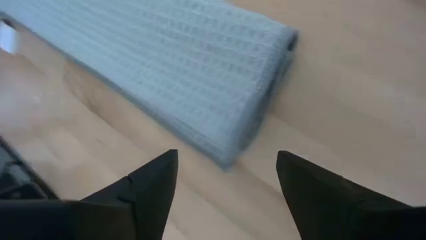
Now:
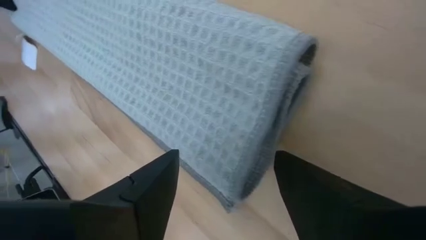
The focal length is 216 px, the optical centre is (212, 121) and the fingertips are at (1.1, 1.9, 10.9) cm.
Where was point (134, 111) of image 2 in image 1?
[142, 89]
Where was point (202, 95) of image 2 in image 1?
[209, 73]
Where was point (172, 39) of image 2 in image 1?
[184, 27]
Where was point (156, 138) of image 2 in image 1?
[162, 113]
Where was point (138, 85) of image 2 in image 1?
[146, 67]
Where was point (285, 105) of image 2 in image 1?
[277, 77]
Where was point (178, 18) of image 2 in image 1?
[190, 11]
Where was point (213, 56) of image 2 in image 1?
[222, 41]
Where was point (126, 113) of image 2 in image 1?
[133, 94]
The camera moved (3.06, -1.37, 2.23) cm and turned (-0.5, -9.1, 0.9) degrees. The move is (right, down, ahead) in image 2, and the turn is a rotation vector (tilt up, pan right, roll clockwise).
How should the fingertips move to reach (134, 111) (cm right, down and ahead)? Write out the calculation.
Same point in image 1: (142, 89)
Lens distortion: small
With the camera's turn undone = (142, 89) rotated by (0.5, 9.1, -0.9) degrees = (178, 89)
Disparity in x = 178 − 134 = 44 px
Pixels from centre = 178 − 212 = -34 px
Depth = (focal length × move right − pixels from centre × move ahead) / disparity = (216 × 3.06 − (-34) × 2.23) / 44 = (660.96 − (-75.82)) / 44 = 736.78 / 44 = 16.7 cm
Right of the camera = (x − centre x) × depth / focal length = (134 − 212) × 16.7 / 216 = -6.0 cm
Down from the camera = (y − centre y) × depth / focal length = (111 − 121) × 16.7 / 216 = -0.8 cm
Offset = (right, down, depth) − fingertips = (-6.0, -0.8, 16.7) − (1.1, 1.9, 10.9) = (-7.1, -2.7, 5.8) cm
Would closing now pinch that exact spot? no
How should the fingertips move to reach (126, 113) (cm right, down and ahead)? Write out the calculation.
Same point in image 1: (133, 94)
Lens distortion: small
With the camera's turn undone = (133, 94) rotated by (0.5, 9.1, -0.9) degrees = (170, 94)
Disparity in x = 170 − 126 = 44 px
Pixels from centre = 170 − 212 = -42 px
Depth = (focal length × move right − pixels from centre × move ahead) / disparity = (216 × 3.06 − (-42) × 2.23) / 44 = (660.96 − (-93.66)) / 44 = 754.62 / 44 = 17.2 cm
Right of the camera = (x − centre x) × depth / focal length = (126 − 212) × 17.2 / 216 = -6.8 cm
Down from the camera = (y − centre y) × depth / focal length = (113 − 121) × 17.2 / 216 = -0.6 cm
Offset = (right, down, depth) − fingertips = (-6.8, -0.6, 17.2) − (1.1, 1.9, 10.9) = (-7.9, -2.5, 6.3) cm
Would closing now pinch that exact spot? no
